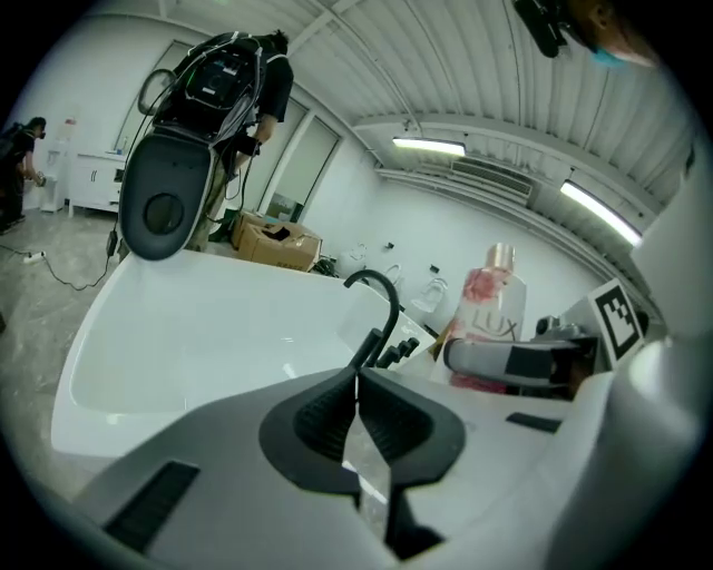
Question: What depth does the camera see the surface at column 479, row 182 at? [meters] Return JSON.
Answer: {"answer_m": 2.188}

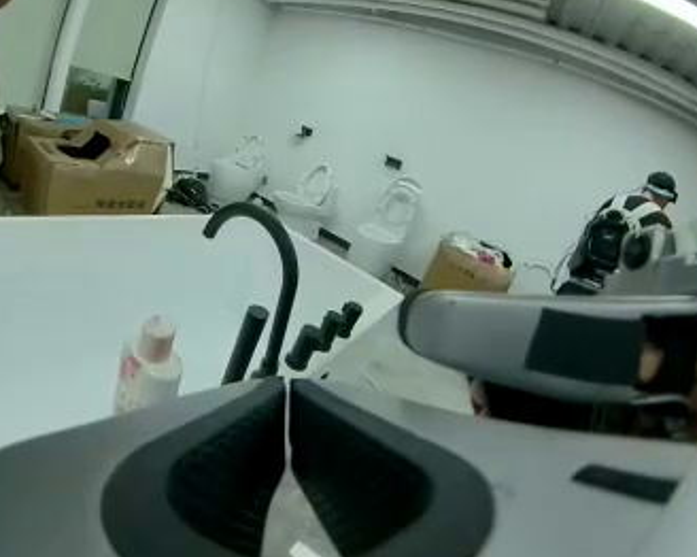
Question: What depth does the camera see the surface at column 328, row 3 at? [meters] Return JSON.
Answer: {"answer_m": 2.779}

